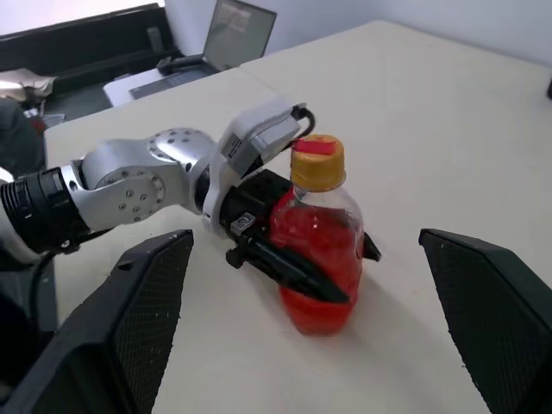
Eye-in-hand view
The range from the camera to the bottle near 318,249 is twenty-one centimetres.
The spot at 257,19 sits ninety centimetres from the camera.
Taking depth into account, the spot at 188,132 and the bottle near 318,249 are fifteen centimetres apart.
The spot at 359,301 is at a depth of twenty-nine centimetres.
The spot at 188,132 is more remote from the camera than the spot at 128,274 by twenty-two centimetres.
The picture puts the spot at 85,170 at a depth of twenty-six centimetres.
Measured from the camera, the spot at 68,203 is twenty-five centimetres away.
